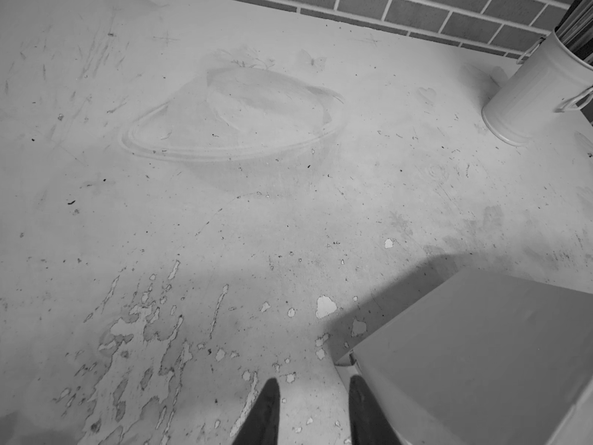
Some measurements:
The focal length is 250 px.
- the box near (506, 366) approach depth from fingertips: 1.3 inches
